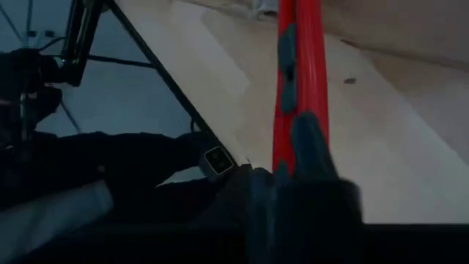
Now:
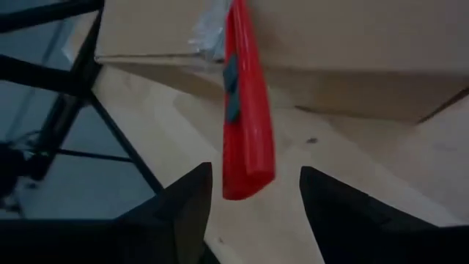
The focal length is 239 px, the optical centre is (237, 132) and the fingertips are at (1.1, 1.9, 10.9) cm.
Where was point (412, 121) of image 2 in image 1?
[462, 68]
